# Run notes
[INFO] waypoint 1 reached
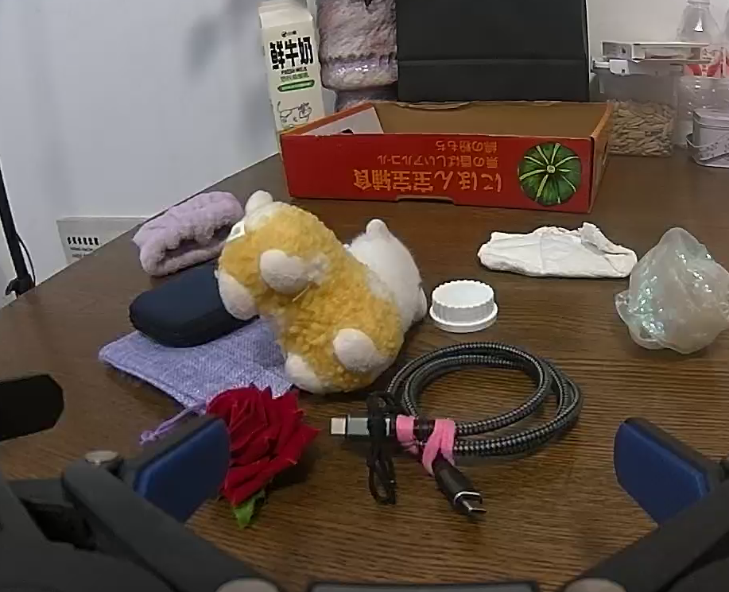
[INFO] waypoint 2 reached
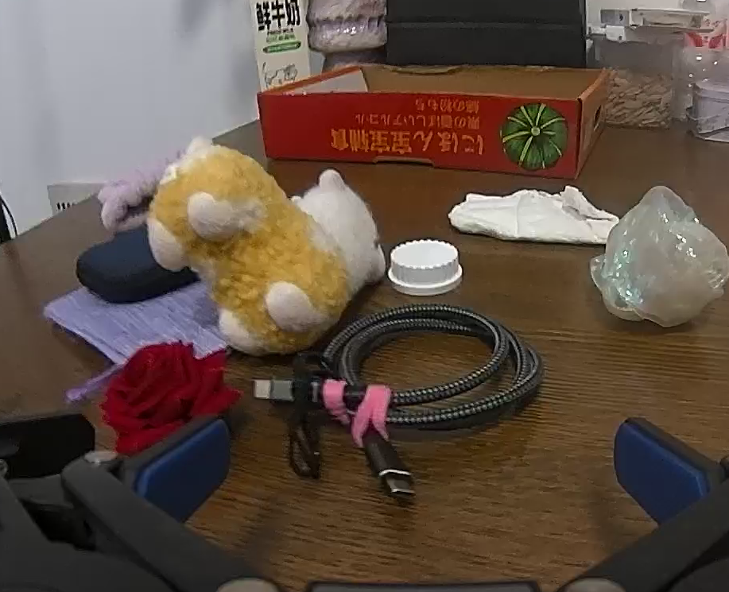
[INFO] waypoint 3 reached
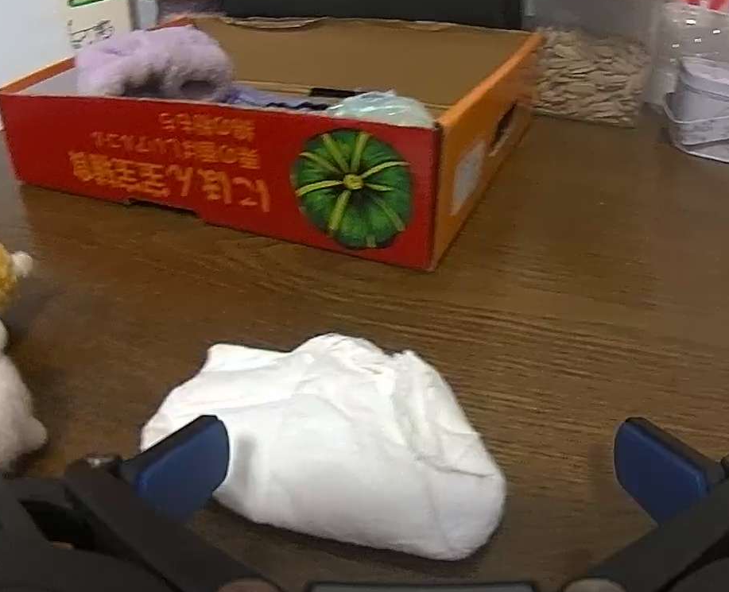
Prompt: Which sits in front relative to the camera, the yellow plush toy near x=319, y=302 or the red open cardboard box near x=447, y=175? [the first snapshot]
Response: yellow plush toy

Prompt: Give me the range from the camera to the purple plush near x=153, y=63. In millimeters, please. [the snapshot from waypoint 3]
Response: 304

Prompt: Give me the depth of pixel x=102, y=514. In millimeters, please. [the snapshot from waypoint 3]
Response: 72

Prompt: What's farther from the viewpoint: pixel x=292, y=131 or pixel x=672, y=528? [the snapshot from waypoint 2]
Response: pixel x=292, y=131

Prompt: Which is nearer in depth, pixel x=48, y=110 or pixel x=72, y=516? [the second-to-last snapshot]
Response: pixel x=72, y=516

